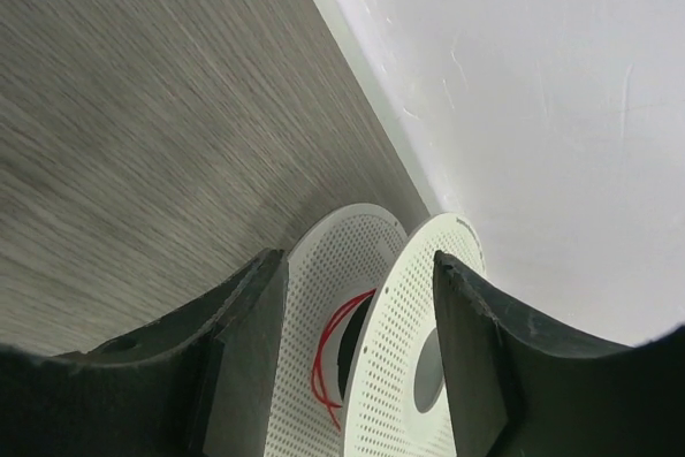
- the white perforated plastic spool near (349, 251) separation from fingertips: 160 millimetres
